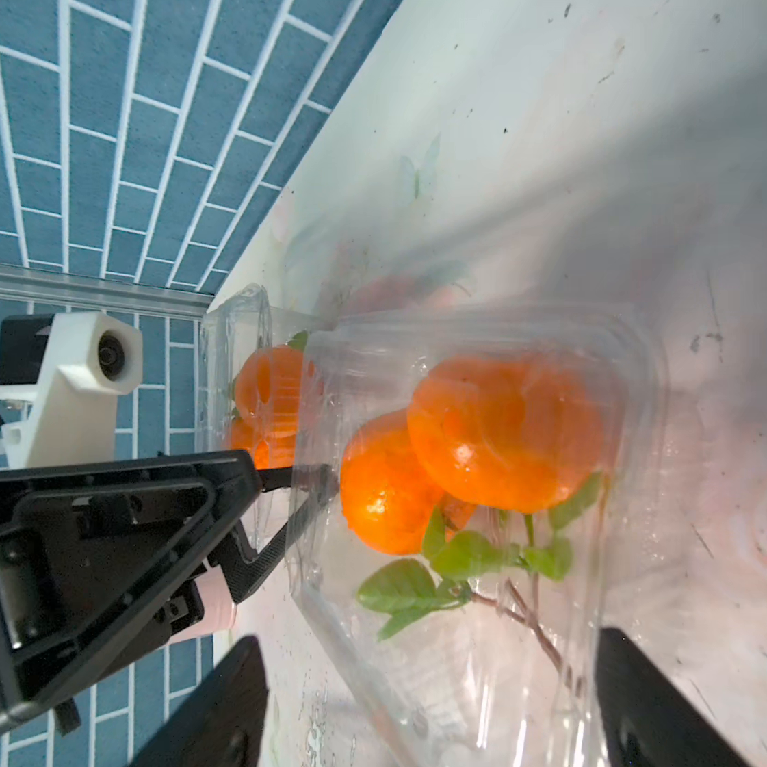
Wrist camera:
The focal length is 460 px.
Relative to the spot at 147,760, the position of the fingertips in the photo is higher.
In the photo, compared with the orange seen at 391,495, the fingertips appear lower.
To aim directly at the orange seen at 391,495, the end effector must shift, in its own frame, down.
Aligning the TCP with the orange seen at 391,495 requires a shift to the left.
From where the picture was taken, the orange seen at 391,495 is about 17.2 cm away.
